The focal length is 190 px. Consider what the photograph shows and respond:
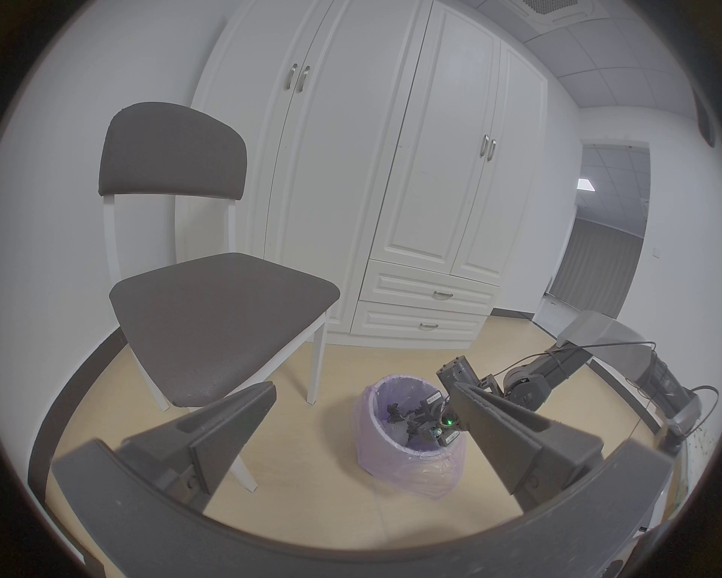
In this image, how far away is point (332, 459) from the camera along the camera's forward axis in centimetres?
43.9

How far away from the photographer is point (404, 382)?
1.647 ft

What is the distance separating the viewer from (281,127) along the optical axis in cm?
50.7

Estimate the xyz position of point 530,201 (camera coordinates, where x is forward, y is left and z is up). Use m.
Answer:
(0.768, -0.898, 0.469)

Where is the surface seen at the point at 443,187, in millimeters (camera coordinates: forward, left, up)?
(691, -331, 411)

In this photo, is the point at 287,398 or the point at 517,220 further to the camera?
the point at 517,220

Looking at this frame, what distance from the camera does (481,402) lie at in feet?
0.223

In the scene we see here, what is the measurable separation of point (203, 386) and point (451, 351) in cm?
119.8

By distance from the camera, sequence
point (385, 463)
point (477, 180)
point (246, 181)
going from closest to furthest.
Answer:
point (385, 463) < point (246, 181) < point (477, 180)

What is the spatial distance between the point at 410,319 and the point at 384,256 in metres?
0.352

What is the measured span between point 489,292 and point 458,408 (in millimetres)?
1091

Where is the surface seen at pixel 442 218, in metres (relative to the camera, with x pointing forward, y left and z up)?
(0.745, -0.339, 0.301)

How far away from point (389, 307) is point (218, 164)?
31.82 inches

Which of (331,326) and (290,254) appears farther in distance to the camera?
(331,326)

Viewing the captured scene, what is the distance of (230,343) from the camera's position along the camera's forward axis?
20.5cm

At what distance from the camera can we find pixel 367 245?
742mm

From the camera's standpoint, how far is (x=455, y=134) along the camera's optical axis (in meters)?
0.600

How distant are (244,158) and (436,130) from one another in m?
0.677

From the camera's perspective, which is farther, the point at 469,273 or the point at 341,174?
the point at 469,273

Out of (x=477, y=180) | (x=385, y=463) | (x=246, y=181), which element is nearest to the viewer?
(x=385, y=463)

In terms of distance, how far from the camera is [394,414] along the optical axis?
0.471 meters

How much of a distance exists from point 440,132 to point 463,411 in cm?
88.2

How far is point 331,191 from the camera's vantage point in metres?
0.635
